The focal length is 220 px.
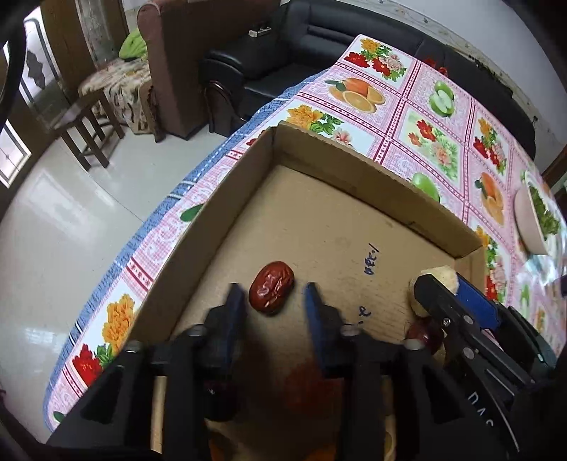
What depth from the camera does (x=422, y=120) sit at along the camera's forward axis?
8.70 inches

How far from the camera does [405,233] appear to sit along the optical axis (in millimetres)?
153

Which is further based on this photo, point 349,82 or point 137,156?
point 137,156

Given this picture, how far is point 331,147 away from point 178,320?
0.148 metres

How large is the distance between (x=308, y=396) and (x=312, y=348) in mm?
33

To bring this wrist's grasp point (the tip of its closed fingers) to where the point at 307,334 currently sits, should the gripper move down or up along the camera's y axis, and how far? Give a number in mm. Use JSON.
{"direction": "down", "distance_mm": 26}

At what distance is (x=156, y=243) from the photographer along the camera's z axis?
5.51 inches

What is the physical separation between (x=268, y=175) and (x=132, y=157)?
56.58 inches

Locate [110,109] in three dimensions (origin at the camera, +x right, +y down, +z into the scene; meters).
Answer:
(-1.146, -0.868, 1.038)

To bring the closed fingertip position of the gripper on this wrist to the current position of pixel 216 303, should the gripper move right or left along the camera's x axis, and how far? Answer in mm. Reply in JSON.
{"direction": "left", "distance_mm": 33}

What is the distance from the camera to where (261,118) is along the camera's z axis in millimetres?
203

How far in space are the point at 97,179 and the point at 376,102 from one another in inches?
63.22

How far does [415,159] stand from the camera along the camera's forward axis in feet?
0.624

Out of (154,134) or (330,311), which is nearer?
(330,311)

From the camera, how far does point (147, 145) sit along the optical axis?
47.63 inches

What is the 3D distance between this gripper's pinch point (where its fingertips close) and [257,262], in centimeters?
1.9

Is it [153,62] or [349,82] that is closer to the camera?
[349,82]

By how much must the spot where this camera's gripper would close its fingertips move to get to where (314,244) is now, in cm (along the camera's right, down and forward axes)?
(2.8, -2.7, 1.3)

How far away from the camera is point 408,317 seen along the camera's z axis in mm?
126

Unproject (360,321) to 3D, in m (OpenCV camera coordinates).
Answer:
(0.056, 0.057, 0.124)

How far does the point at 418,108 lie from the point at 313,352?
33.2 centimetres

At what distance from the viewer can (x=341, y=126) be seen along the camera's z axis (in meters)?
0.199

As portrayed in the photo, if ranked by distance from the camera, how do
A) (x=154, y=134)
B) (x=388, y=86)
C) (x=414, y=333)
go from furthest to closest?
(x=154, y=134), (x=388, y=86), (x=414, y=333)

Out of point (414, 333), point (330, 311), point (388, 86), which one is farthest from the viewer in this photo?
point (388, 86)

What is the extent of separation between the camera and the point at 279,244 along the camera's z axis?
0.466 feet

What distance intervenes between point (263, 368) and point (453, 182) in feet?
0.881

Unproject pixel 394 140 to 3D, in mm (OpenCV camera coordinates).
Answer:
(134, -101, 198)
